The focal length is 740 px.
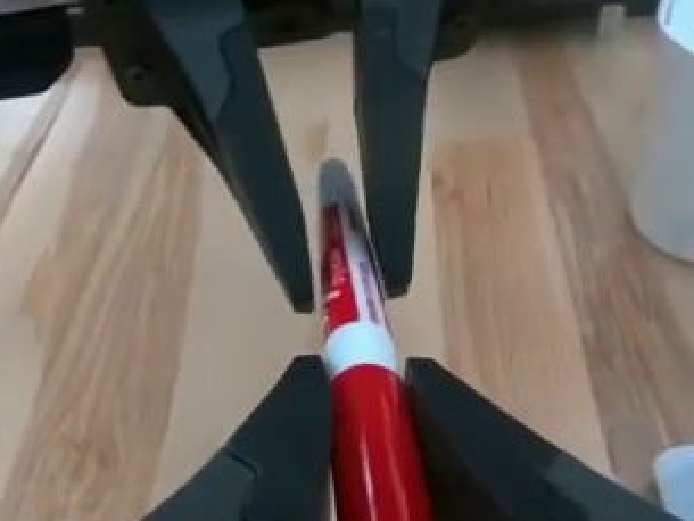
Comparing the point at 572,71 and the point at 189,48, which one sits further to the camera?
the point at 572,71

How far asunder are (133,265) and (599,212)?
0.582 ft

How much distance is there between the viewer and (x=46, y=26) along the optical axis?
0.542ft

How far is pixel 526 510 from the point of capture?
0.065 m

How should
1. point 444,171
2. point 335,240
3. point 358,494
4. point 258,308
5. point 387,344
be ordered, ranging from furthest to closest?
point 444,171 → point 258,308 → point 335,240 → point 387,344 → point 358,494

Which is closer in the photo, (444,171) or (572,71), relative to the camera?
(444,171)

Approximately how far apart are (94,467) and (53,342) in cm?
5.5

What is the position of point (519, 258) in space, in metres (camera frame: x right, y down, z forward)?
(0.061, -0.001, 0.270)

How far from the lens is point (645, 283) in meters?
0.259

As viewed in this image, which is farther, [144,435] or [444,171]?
[444,171]

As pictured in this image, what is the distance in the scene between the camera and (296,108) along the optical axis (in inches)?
13.48

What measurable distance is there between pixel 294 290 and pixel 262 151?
0.084 feet

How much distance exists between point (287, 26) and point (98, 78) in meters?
0.231

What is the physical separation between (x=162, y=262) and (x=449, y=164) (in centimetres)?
12.3

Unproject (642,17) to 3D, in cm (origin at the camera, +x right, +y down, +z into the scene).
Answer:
(14.8, -12.3, 38.2)

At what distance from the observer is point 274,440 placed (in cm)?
7.7

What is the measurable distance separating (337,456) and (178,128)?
0.273m

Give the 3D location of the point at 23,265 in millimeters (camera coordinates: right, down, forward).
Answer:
(-126, 2, 280)

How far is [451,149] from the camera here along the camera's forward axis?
1.036 feet

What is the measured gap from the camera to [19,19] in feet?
0.527

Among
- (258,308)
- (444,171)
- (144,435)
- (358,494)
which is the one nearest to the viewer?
(358,494)

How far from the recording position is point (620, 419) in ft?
0.730

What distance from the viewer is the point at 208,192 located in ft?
0.996
